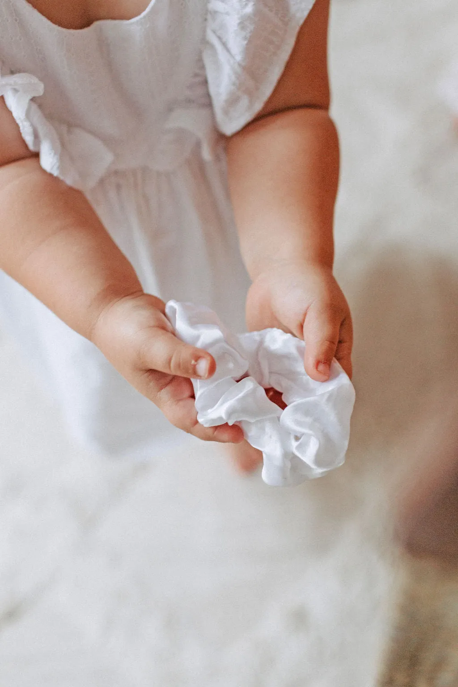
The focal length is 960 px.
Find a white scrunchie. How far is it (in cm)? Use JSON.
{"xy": [249, 402], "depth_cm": 42.0}
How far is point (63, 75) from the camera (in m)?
0.473
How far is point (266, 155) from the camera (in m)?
0.515
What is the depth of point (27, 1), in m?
0.453
